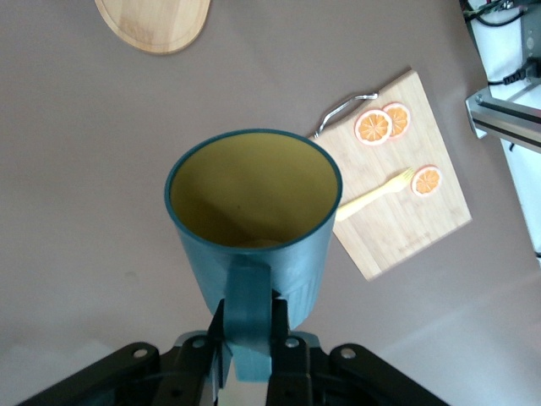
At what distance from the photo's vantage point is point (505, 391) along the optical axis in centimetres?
102.7

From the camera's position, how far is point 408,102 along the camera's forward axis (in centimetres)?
50.6

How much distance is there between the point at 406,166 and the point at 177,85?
39.0 cm

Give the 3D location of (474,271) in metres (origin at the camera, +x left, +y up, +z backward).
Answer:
(-0.459, -0.149, -0.740)

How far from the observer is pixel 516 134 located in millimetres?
463

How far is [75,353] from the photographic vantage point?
670 millimetres

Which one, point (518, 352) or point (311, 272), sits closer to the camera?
point (311, 272)

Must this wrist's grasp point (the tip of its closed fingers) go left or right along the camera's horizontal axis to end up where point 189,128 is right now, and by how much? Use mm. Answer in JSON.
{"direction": "left", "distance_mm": 115}

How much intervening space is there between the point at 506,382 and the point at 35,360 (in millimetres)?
1272

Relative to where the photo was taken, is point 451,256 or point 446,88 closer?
point 446,88

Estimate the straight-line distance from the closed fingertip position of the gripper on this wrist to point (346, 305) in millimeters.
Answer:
610

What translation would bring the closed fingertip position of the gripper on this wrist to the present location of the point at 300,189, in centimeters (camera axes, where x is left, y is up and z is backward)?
(-2.5, 7.2, -1.6)

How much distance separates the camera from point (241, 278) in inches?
4.96

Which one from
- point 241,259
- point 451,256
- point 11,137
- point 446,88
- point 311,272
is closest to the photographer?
point 241,259

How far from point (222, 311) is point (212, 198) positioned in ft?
0.206

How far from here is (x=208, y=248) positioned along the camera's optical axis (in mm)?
126

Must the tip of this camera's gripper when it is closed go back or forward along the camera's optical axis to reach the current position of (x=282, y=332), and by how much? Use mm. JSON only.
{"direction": "back", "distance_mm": 37}

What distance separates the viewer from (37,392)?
70.6 cm

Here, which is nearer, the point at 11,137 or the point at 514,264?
the point at 11,137

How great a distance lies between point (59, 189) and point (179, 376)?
517 millimetres

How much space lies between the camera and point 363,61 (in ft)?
1.581

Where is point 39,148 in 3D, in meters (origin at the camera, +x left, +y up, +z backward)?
(0.339, 0.084, -0.471)

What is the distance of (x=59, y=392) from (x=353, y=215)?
21.39 inches

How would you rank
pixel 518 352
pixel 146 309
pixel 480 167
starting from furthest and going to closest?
pixel 518 352 > pixel 146 309 > pixel 480 167

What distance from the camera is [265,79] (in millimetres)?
474

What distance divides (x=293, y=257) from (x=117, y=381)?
0.072 metres

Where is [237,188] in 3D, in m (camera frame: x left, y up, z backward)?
(0.021, 0.010, -0.187)
